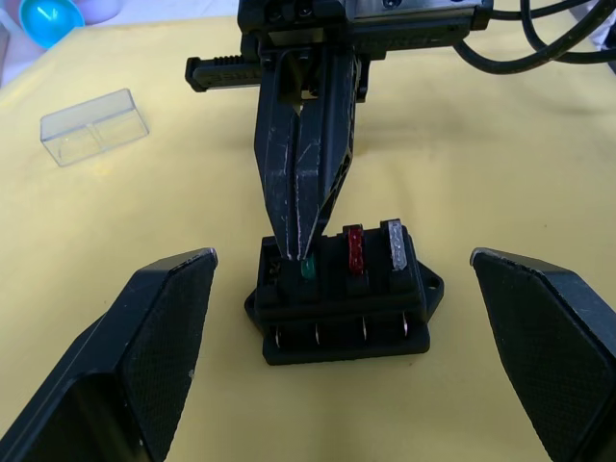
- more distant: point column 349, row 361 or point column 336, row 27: point column 349, row 361
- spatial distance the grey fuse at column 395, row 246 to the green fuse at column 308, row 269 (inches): 1.3
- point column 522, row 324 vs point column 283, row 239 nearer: point column 522, row 324
